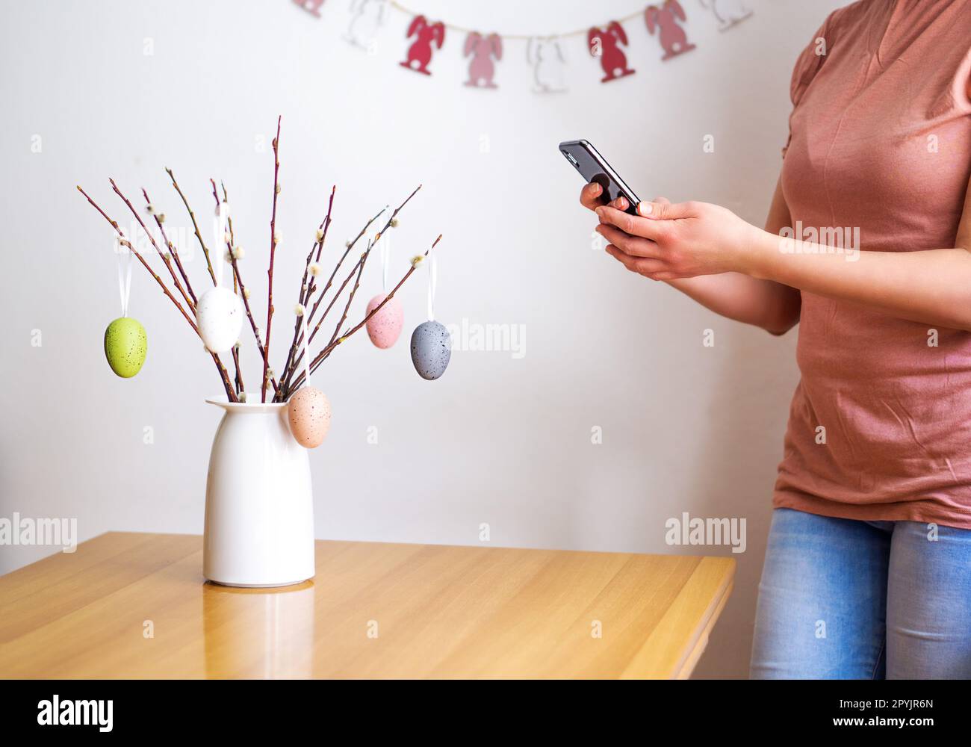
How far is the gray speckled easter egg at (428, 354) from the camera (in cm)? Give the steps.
Opposite edges: (430, 320), (430, 380)
Physical span: about 7.0 cm
Span in pixels = 380 - 320 = 60 px
Focal length: about 950 px
Depth = focal length * physical span / span in pixels = 950 * 7.0 / 60 = 110.8 cm
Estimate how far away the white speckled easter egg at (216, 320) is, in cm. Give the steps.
Opposite edges: (219, 286), (219, 354)
Physical span: about 7.2 cm
Span in pixels = 354 - 286 = 68 px
Depth = focal length * physical span / span in pixels = 950 * 7.2 / 68 = 100.6 cm
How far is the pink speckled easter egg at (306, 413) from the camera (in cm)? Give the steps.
Opposite edges: (309, 385), (309, 449)
Physical span: about 6.9 cm
Span in pixels = 449 - 385 = 64 px
Depth = focal length * physical span / span in pixels = 950 * 6.9 / 64 = 102.4 cm
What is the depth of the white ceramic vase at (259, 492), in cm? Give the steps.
Opposite edges: (252, 396), (252, 588)
Physical span: about 21.1 cm
Span in pixels = 588 - 396 = 192 px
Depth = focal length * physical span / span in pixels = 950 * 21.1 / 192 = 104.4 cm
